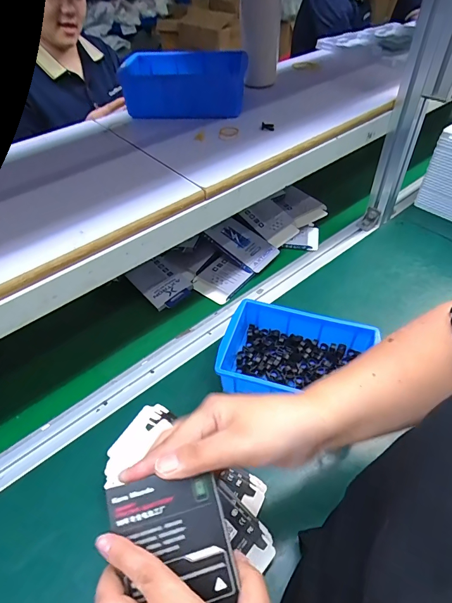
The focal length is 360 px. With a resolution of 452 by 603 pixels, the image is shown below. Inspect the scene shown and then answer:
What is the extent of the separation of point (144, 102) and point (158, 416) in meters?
0.479

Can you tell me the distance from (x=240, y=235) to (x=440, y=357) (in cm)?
45.6

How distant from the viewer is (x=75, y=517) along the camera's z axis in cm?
39.6

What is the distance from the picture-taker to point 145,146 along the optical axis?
50.8cm

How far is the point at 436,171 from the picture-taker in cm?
71.4

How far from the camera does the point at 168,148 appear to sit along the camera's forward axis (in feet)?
1.660

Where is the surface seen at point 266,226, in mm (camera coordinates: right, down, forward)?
(79, -147, 704)

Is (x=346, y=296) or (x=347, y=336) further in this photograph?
(x=346, y=296)

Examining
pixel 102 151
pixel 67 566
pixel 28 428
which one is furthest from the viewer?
pixel 102 151

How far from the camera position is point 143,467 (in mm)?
258

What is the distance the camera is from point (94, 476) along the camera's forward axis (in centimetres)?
42.4

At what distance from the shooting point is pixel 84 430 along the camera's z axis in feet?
1.548

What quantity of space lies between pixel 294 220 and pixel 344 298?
0.653 feet

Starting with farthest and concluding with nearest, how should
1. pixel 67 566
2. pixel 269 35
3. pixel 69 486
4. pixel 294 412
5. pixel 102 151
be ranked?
1. pixel 269 35
2. pixel 102 151
3. pixel 69 486
4. pixel 67 566
5. pixel 294 412

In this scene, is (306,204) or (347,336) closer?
(347,336)

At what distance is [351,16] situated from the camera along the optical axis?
51.79 inches

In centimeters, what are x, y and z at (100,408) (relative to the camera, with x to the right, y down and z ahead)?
(-17.3, 14.8, 49.7)

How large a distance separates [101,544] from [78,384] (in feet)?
1.012

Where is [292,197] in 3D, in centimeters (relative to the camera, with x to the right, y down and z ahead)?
(13.9, -21.8, 75.8)

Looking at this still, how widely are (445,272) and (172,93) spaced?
22.17 inches

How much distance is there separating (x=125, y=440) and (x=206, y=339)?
0.196 m

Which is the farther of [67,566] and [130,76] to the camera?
[130,76]

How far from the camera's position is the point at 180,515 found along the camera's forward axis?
0.823ft
